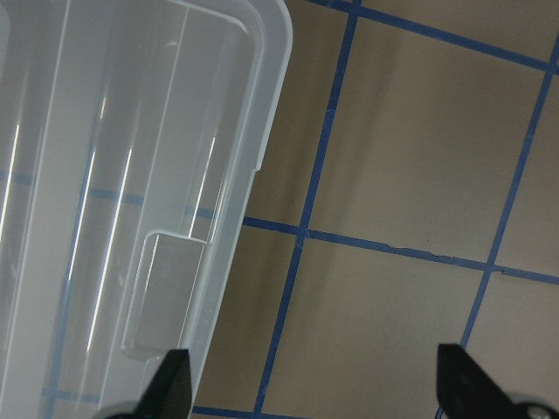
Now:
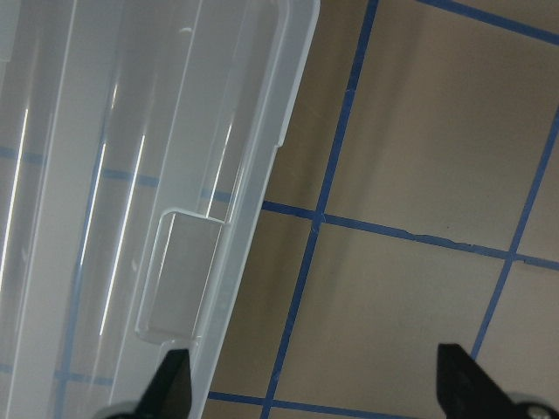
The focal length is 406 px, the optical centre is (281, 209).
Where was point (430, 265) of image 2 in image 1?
[411, 278]
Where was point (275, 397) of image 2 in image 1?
[263, 411]
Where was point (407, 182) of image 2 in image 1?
[387, 198]
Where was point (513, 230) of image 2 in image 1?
[490, 242]
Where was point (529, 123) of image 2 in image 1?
[502, 139]
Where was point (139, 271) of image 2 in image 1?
[126, 289]
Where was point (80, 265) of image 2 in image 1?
[68, 285]
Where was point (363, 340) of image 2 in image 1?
[348, 352]
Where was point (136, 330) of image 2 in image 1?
[122, 347]
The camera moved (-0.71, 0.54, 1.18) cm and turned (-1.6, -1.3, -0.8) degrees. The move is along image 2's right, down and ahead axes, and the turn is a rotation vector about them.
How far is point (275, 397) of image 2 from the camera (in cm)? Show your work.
Same point in image 1: (263, 411)
Lens distortion: small
Corrected for the turn = (263, 411) rotated by (1.6, 1.3, 0.8) degrees = (270, 397)
Parallax in x = 270 - 275 = -5 px, too small to triangulate
Depth by eye: about 49.3 cm
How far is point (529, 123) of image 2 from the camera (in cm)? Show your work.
Same point in image 1: (502, 139)
Lens distortion: small
Corrected for the turn = (502, 139) rotated by (1.6, 1.3, 0.8) degrees = (516, 130)
Parallax in x = 516 - 529 = -13 px
Pixels from centre = 516 - 281 = 235 px
Depth = (focal length * move right - pixels from centre * move ahead) / parallax = (406 * (-0.71) - 235 * 1.18) / (-13) = (-288.26 - 277.3) / (-13) = -565.56 / (-13) = 43.5 cm
